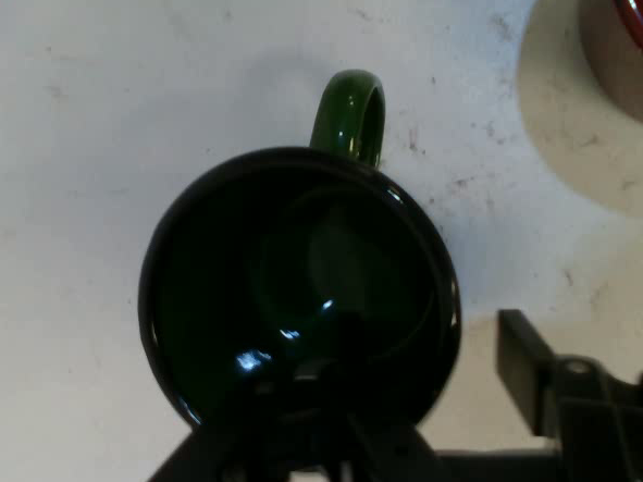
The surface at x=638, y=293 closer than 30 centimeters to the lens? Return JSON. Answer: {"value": true}
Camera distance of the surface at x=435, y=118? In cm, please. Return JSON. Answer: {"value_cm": 24.7}
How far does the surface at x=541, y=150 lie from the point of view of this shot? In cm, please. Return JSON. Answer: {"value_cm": 23.9}
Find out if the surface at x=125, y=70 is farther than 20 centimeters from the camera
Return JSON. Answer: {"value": true}
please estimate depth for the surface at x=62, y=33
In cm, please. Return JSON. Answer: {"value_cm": 27.9}
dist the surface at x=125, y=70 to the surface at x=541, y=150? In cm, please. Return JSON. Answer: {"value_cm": 16.8}
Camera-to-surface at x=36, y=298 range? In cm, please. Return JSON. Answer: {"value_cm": 29.2}
